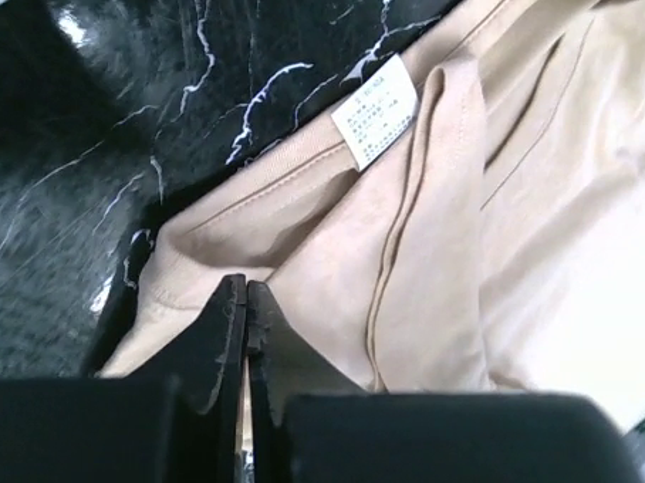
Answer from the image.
2 inches of clearance, enough for the collar label? yes
